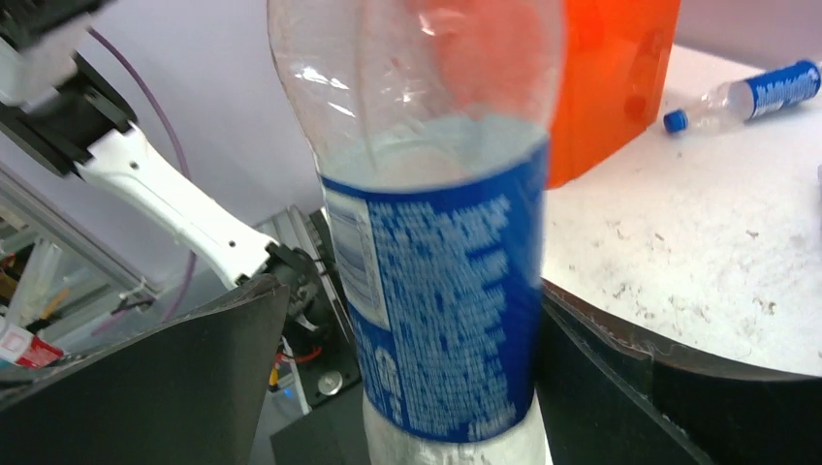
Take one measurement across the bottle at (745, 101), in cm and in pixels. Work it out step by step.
Real span ≈ 5.3 cm
Edges: (738, 81), (752, 118)
Span in the image = sqrt((752 - 738)^2 + (118 - 81)^2) = 40 px
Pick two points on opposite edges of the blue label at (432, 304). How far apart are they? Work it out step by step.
Real span ≈ 4.6 cm
Edges: (352, 317), (540, 288)
Span in the image = sqrt((540 - 352)^2 + (317 - 288)^2) = 190 px
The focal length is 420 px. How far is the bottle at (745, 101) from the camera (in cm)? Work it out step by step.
Distance from the camera = focal length * real span / span in the image = 420 * 5.3 / 40 = 55.6 cm
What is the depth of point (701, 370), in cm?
6.6
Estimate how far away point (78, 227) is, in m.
0.617
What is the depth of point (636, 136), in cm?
62.7
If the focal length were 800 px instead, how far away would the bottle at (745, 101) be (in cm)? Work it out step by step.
Distance from the camera = focal length * real span / span in the image = 800 * 5.3 / 40 = 106.0 cm
